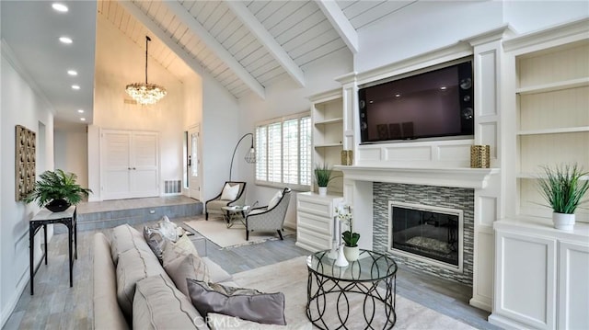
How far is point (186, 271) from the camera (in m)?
1.753
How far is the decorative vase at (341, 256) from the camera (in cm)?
264.3
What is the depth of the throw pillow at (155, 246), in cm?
231.8
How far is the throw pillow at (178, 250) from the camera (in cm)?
212.2
